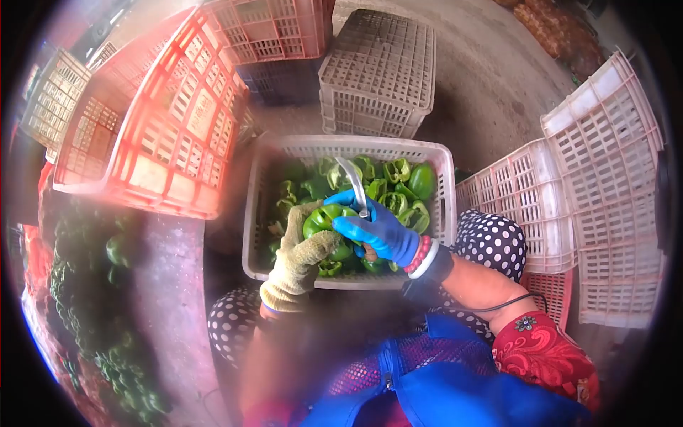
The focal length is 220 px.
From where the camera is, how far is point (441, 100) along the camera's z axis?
86.2 cm

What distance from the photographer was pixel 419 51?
1.914ft

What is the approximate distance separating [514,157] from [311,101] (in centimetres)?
76.5

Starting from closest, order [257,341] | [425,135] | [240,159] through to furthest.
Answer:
[257,341], [240,159], [425,135]

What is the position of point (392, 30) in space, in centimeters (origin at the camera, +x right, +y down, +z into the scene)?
(19.5, -62.3, 61.1)

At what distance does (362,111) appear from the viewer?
2.068ft

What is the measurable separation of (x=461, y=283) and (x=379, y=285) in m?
0.221

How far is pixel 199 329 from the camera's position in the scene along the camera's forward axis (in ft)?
1.177

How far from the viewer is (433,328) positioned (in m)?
0.278

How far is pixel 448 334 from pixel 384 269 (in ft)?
1.007

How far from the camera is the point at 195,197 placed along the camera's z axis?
324mm

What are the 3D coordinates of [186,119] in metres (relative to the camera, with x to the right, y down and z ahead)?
(-0.239, -0.126, 0.263)

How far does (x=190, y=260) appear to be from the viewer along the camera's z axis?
396mm

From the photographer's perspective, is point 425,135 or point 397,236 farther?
point 425,135

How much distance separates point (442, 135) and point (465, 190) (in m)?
0.323

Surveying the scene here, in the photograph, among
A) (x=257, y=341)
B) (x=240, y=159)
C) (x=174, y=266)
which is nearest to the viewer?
(x=257, y=341)

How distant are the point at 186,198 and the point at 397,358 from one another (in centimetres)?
40.7

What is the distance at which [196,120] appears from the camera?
0.303 m

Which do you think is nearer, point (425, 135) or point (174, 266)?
point (174, 266)

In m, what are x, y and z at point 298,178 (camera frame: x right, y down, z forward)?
(-0.114, -0.060, 0.597)

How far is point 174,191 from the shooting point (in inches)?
10.52

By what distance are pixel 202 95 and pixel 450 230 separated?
60.6cm

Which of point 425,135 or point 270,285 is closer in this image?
point 270,285
